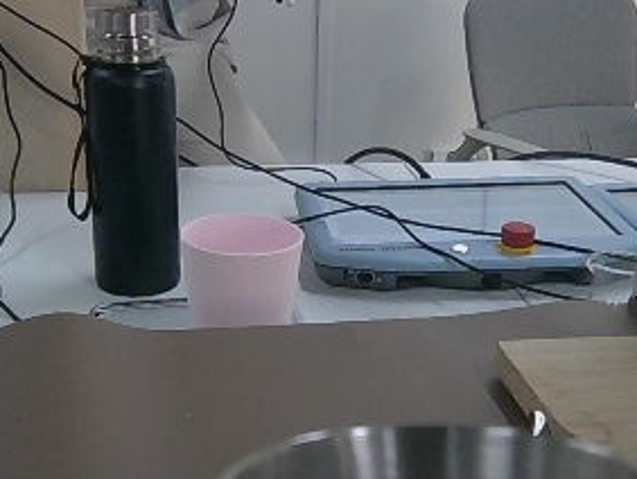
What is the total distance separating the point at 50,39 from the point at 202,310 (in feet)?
1.78

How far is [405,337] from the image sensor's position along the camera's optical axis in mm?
551

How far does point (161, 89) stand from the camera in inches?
32.52

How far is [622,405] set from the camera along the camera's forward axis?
0.45 metres

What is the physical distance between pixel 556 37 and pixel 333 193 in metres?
1.22

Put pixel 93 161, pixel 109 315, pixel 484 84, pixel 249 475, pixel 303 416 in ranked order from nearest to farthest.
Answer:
pixel 249 475 → pixel 303 416 → pixel 109 315 → pixel 93 161 → pixel 484 84

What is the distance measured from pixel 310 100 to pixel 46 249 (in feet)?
5.31

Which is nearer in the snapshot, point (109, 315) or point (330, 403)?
point (330, 403)

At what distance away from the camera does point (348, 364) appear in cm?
52.1

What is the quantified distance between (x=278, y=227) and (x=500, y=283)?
0.29m

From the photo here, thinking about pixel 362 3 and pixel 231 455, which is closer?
pixel 231 455

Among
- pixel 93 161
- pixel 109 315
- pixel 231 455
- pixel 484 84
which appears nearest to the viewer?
pixel 231 455

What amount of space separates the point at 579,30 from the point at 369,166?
1.06 metres

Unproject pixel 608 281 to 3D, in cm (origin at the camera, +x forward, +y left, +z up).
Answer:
(90.3, -25.1, -3.6)

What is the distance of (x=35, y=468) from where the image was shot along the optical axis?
425 mm

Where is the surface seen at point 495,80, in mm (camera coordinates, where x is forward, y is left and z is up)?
(2067, -348, 312)

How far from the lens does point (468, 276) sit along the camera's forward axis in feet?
2.88

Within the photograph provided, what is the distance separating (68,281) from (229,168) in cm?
37.5

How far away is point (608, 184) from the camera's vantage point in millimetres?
1132

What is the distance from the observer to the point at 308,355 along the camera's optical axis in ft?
1.73

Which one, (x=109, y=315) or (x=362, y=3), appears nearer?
(x=109, y=315)

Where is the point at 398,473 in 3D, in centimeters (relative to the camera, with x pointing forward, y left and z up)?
(22.6, -1.7, -5.1)

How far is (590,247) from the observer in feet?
2.98
